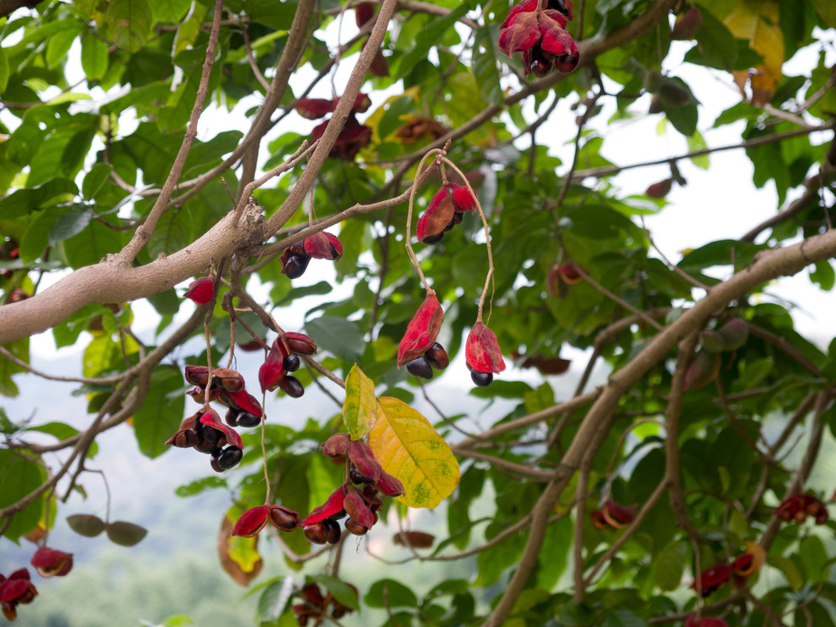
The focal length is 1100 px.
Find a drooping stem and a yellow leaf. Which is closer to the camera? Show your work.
Drooping stem: pixel (487, 243), depth: about 76.3 cm
Yellow leaf: pixel (413, 454), depth: about 88.0 cm
Compare the depths: 76.3 < 88.0
Closer to the camera: drooping stem
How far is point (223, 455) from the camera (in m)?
0.866
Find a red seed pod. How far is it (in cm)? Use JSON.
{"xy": [421, 330], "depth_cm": 83.7}
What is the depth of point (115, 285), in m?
0.824
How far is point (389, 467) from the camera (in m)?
0.884
